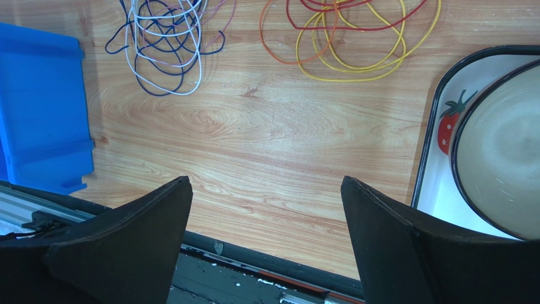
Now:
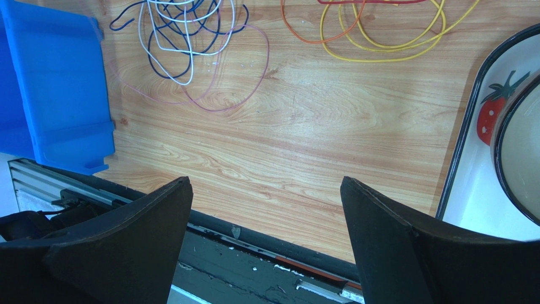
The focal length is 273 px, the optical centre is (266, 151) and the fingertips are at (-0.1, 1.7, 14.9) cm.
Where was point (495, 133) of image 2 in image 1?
[451, 144]
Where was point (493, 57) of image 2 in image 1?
[447, 77]
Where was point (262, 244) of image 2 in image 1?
[245, 259]
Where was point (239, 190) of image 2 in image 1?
[222, 205]
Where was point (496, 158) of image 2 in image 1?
[453, 165]
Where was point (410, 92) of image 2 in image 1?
[379, 108]
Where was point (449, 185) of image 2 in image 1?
[417, 194]
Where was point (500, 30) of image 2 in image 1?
[451, 55]
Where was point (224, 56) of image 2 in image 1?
[206, 75]
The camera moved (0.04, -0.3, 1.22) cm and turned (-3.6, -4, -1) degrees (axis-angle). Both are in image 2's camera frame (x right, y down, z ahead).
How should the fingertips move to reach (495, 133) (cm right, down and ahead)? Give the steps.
Match in image 1: (451, 144)
Lens distortion: small
Without the rotation = (451, 144) rotated by (3.6, 4, 1) degrees = (481, 130)
Disparity in x = 481 − 495 = -14 px
Pixels from centre = 481 − 266 = 215 px
Depth = (focal length × move right − pixels from centre × move ahead) / disparity = (273 × 0.04 − 215 × 1.22) / (-14) = (10.92 − 262.3) / (-14) = -251.38 / (-14) = 18.0 cm
Right of the camera ≈ 15.4 cm
Down from the camera ≈ -1.2 cm
From the fingertips = (right, down, depth) − fingertips = (15.4, -1.2, 18.0) − (-0.1, 1.7, 14.9) = (15.5, -2.9, 3.1) cm
Between the fingers? no
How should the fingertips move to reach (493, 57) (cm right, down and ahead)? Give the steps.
Match in image 1: (447, 77)
Lens distortion: small
Without the rotation = (447, 77) rotated by (3.6, 4, 1) degrees = (481, 57)
Disparity in x = 481 − 493 = -12 px
Pixels from centre = 481 − 266 = 215 px
Depth = (focal length × move right − pixels from centre × move ahead) / disparity = (273 × 0.04 − 215 × 1.22) / (-12) = (10.92 − 262.3) / (-12) = -251.38 / (-12) = 20.9 cm
Right of the camera ≈ 17.6 cm
Down from the camera ≈ -7.2 cm
From the fingertips = (right, down, depth) − fingertips = (17.6, -7.2, 20.9) − (-0.1, 1.7, 14.9) = (17.7, -8.9, 6.0) cm
Between the fingers? no
